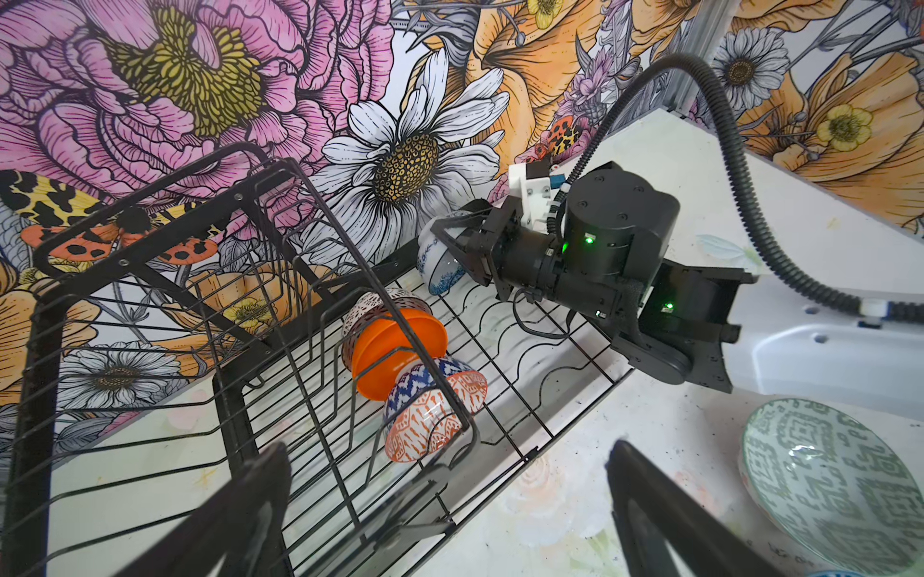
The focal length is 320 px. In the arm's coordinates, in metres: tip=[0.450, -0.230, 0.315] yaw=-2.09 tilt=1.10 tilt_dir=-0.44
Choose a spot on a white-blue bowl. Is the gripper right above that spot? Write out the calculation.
White-blue bowl: at (434, 268)
Spot straight below the gripper: (492, 509)
Offset right in the image ≈ -0.044 m
Offset up in the image ≈ 0.219 m
Image right, in the arm's axes = (cos(yaw), sin(yaw)) = (cos(-2.09), sin(-2.09)) = (-0.496, -0.868)
Image up, in the arm's axes = (-sin(yaw), cos(yaw)) = (0.868, -0.496)
Move = offset right × image right + offset up × image up = -0.044 × (-0.496, -0.868) + 0.219 × (0.868, -0.496) = (0.212, -0.070) m
New position = tip + move = (0.450, -0.230) + (0.212, -0.070) = (0.662, -0.300) m
Distance to move = √(0.212² + (-0.070)²) = 0.223 m
Lined up (within 0.02 m)? 0.223 ≥ 0.02, so no
